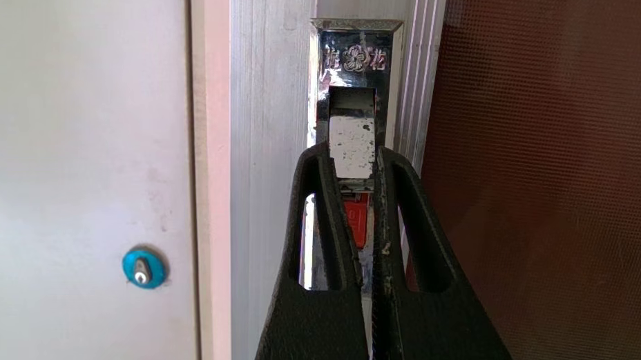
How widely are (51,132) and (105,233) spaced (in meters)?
0.12

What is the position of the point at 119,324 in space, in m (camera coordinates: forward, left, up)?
(0.525, 0.236, -0.170)

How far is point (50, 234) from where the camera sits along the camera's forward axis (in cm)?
49.9

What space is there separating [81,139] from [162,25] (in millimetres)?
151

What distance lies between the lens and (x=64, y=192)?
47.9cm

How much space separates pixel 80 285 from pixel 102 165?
156mm

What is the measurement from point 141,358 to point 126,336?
0.109 feet

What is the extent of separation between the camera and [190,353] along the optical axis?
20.69 inches

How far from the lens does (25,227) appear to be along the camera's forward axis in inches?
19.70

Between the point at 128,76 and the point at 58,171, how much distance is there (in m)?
0.14

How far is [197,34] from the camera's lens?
1.321 feet

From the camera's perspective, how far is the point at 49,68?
0.44 m

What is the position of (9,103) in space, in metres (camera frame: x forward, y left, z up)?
(0.455, 0.321, 0.080)

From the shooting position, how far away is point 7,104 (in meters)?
0.46

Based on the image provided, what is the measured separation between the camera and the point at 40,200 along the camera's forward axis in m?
0.49

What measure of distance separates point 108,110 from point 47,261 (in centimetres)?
20.4

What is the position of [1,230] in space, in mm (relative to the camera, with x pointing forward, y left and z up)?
(506, 364, -57)

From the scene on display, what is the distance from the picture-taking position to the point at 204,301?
19.58 inches
